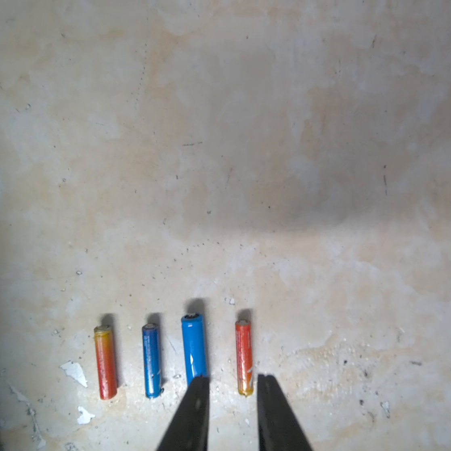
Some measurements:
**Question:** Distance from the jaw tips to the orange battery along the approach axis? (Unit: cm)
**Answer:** 5.9

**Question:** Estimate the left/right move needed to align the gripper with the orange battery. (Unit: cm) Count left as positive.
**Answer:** -1.5

